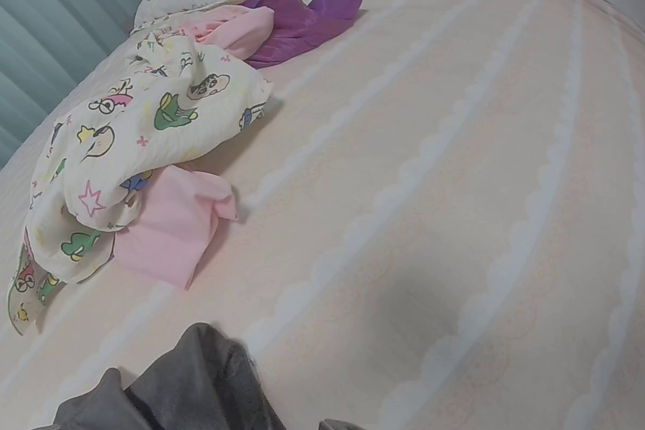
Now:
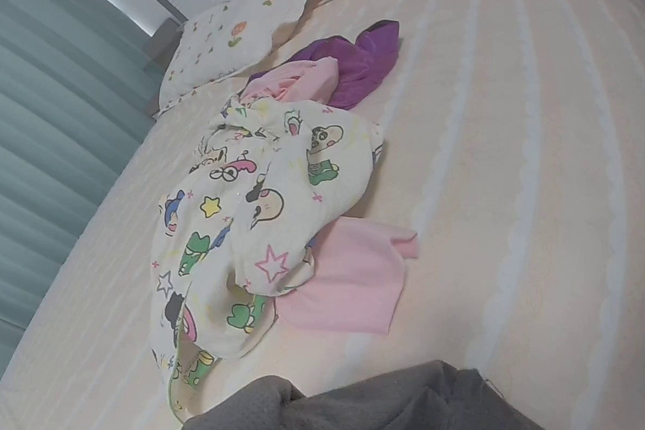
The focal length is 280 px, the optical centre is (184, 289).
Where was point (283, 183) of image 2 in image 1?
[122, 122]
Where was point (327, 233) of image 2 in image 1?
[154, 179]
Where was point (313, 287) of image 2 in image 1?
[139, 230]
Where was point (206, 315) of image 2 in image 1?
[37, 238]
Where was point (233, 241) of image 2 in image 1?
[65, 172]
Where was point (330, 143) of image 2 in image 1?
[213, 92]
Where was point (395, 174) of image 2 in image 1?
[272, 136]
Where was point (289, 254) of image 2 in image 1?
[101, 192]
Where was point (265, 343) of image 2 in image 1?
[100, 274]
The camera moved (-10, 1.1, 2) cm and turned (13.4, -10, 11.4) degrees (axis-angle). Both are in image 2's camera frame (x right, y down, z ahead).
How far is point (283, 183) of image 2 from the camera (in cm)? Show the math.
In image 1: (122, 122)
Lens distortion: too large to triangulate
Depth ~ 18.9 cm
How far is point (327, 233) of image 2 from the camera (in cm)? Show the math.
In image 1: (154, 179)
Lens distortion: too large to triangulate
Depth ~ 18.8 cm
